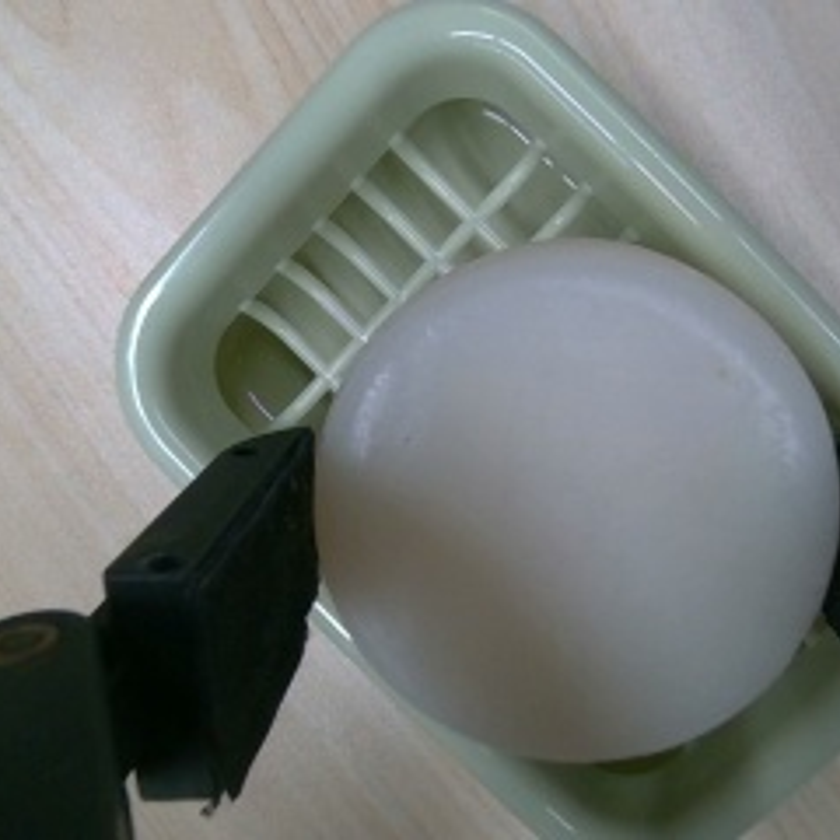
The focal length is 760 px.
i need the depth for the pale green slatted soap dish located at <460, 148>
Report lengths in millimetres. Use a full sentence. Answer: Measured from the camera, the pale green slatted soap dish located at <460, 148> is 120 mm away.
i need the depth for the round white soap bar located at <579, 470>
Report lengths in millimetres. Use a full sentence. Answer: Measured from the camera, the round white soap bar located at <579, 470> is 74 mm away.
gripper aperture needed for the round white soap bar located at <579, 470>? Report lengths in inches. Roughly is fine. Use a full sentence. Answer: Side to side, the width of the round white soap bar located at <579, 470> is about 2 in.
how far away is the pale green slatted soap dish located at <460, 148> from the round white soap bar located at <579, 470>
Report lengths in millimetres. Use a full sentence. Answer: As the crow flies, the round white soap bar located at <579, 470> to the pale green slatted soap dish located at <460, 148> is 68 mm.
